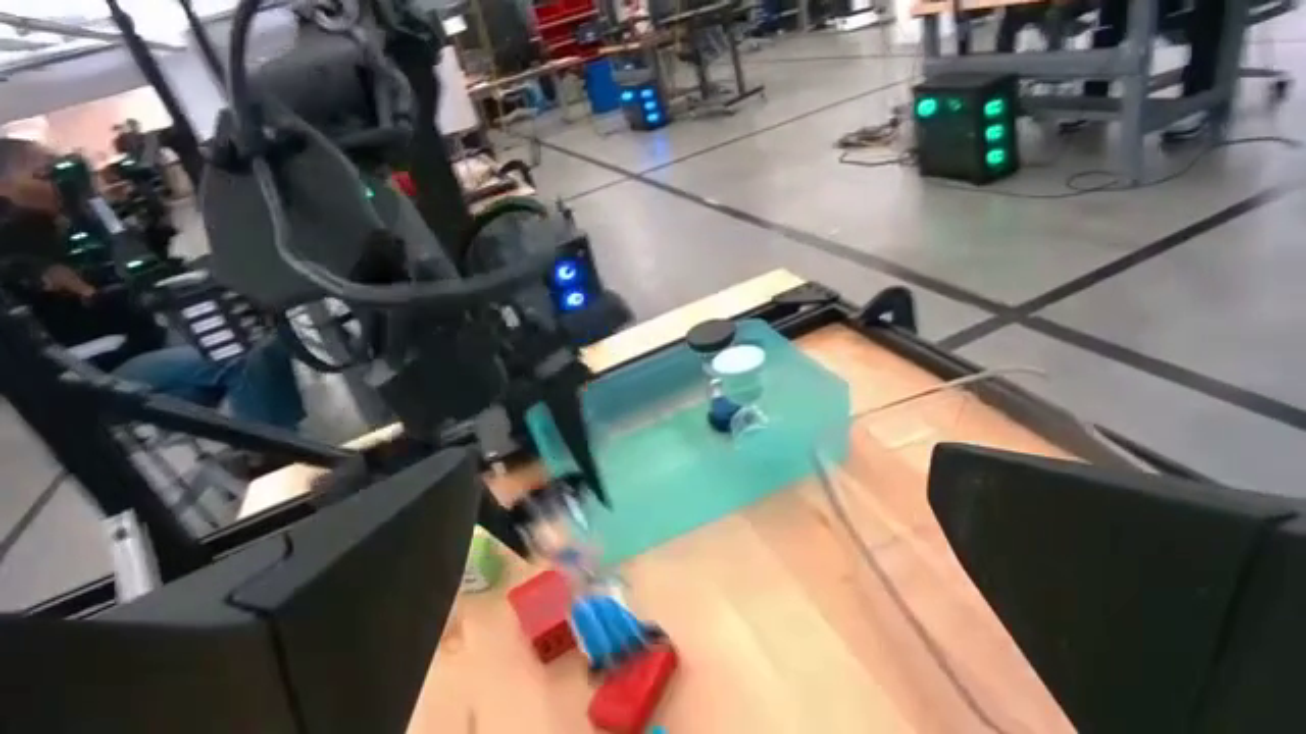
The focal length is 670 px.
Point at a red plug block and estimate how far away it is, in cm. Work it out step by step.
Position in the image: (541, 598)
Endpoints: (532, 580), (566, 649)
Size in the image = sqrt((566 - 532)^2 + (649 - 580)^2) = 77 px
Actual size: about 5.8 cm
Distance = focal length * actual size / size in the image = 670 * 5.8 / 77 = 50.5 cm
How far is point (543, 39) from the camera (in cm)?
518.6
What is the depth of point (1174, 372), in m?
1.783
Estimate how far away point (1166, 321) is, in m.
1.983
